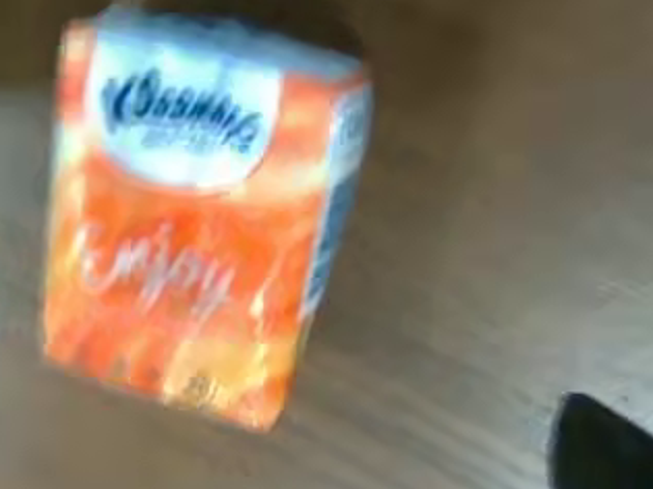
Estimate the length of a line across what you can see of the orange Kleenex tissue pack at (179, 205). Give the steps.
Actual size ≈ 5.5 cm
Opposite edges: (52, 167), (332, 251)
Size in the image = √((332 − 52)² + (251 − 167)²) = 292 px
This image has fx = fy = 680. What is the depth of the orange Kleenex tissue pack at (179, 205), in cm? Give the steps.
Depth = focal length × actual size / size in the image = 680 × 5.5 / 292 = 12.8 cm
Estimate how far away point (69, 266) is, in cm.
13.2
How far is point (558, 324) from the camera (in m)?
0.139
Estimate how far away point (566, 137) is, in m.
0.125
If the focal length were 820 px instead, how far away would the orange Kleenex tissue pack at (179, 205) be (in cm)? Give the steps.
Depth = focal length × actual size / size in the image = 820 × 5.5 / 292 = 15.4 cm
